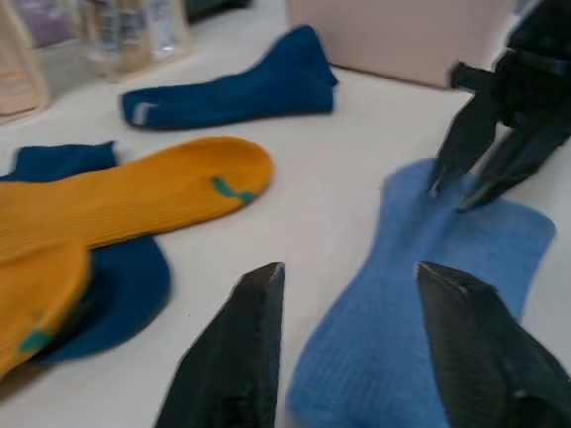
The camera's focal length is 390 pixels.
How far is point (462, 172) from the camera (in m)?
0.179
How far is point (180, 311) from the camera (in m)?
0.205
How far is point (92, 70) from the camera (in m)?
0.406
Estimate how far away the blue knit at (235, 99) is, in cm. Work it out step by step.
Actual size ≈ 16.8 cm
Opposite edges: (158, 129), (328, 64)
Size in the image = sqrt((328 - 158)^2 + (129 - 64)^2) = 182 px
Depth = focal length * actual size / size in the image = 390 * 16.8 / 182 = 36.0 cm
